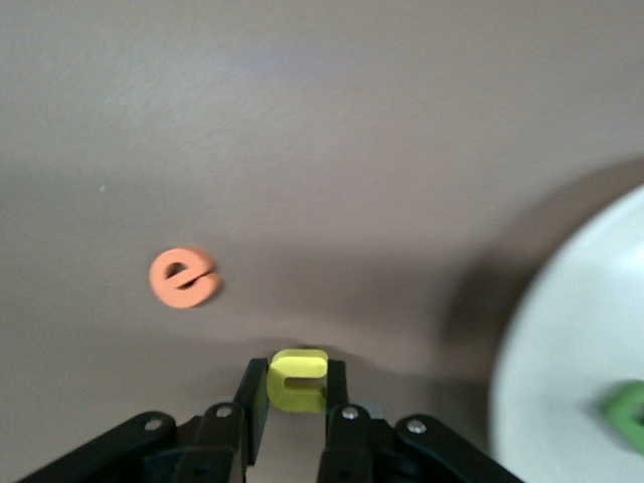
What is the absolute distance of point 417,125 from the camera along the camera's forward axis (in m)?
0.159

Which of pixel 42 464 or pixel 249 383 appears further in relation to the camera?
pixel 42 464

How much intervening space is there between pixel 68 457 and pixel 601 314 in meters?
0.192

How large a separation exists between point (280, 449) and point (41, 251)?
13.9 cm

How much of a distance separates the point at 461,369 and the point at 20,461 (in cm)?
21.0

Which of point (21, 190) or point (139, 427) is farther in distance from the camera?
point (21, 190)

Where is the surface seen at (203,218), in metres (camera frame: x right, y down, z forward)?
(-0.052, -0.010, 0.167)

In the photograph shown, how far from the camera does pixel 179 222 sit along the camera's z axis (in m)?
0.167

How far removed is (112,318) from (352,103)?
14.1 cm

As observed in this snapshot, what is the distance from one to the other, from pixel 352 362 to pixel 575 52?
0.514 feet

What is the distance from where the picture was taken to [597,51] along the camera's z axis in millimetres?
153

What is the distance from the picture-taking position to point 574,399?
16.6 centimetres

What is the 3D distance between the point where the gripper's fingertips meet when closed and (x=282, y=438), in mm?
34

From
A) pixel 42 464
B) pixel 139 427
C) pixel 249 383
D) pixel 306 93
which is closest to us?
pixel 139 427

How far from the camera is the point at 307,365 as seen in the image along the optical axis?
0.511 ft

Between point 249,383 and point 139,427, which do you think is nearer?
point 139,427

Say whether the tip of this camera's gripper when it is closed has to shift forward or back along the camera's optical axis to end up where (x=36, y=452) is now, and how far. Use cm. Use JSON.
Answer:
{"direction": "forward", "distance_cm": 1.9}

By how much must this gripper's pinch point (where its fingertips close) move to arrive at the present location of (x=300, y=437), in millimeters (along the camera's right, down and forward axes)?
(0, 29, 14)

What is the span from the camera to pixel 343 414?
0.117 meters

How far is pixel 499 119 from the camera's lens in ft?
0.517

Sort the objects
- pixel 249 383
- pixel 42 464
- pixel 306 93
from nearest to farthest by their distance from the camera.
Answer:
pixel 249 383
pixel 306 93
pixel 42 464

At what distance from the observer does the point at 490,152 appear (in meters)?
0.159

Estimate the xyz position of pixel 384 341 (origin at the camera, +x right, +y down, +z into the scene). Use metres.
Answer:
(0.026, 0.043, 0.170)

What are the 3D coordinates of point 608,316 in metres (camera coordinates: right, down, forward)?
(0.118, 0.031, 0.160)

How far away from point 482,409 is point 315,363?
0.080 metres

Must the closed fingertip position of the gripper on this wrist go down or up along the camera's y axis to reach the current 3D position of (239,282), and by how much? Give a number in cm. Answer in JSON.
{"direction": "up", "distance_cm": 4.3}

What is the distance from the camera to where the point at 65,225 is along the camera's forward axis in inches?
6.65
